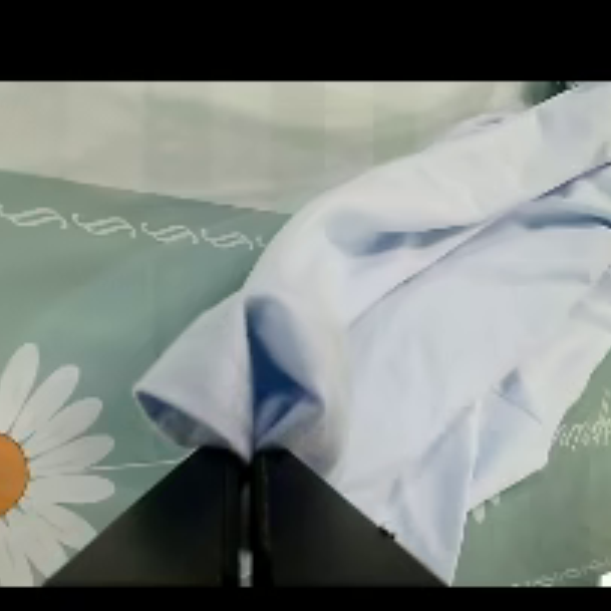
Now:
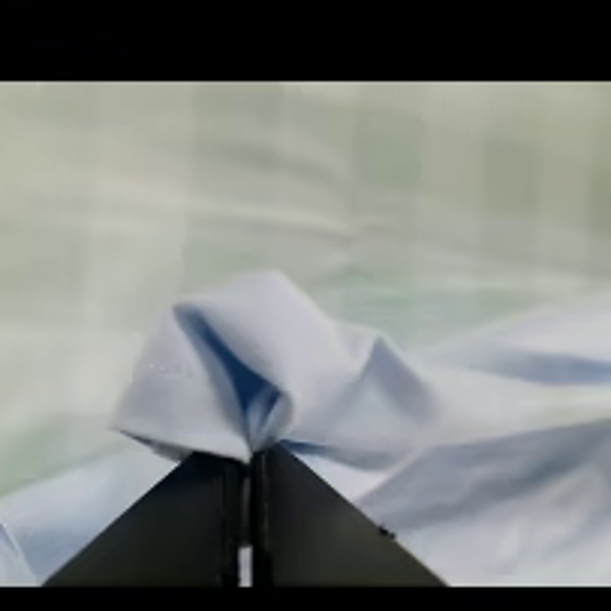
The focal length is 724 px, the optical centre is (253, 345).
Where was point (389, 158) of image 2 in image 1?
out of view
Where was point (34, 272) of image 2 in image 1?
out of view
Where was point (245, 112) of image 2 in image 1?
out of view
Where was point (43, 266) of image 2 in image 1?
out of view
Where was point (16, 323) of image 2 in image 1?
out of view
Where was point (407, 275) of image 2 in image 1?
out of view
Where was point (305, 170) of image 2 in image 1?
out of view
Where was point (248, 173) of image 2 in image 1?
out of view
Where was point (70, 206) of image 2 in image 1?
out of view
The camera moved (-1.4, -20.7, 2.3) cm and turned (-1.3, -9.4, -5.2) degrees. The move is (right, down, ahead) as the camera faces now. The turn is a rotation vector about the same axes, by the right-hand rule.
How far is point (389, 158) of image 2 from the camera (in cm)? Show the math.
Same point in image 1: out of view, so can't triangulate
Estimated depth ≈ 35.1 cm
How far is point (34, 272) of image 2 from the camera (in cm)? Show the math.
Same point in image 1: out of view, so can't triangulate
Estimated depth ≈ 27.7 cm
